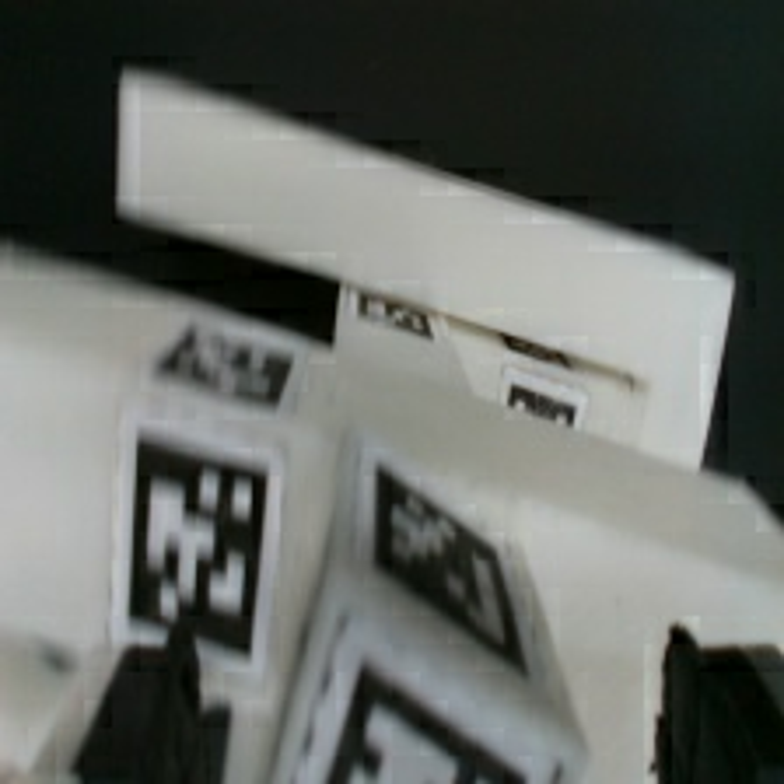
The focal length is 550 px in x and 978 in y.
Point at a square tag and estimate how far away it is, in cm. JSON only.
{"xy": [201, 516], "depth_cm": 8.7}
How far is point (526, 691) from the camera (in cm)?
6.2
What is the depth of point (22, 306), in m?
0.089
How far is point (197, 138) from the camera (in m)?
0.147
